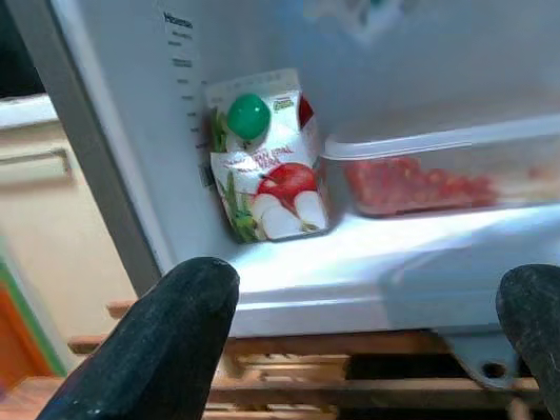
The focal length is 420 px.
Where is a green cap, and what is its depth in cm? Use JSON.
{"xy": [248, 116], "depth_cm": 26.6}
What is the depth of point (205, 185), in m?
0.274
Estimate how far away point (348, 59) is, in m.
0.357
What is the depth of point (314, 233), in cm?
29.3
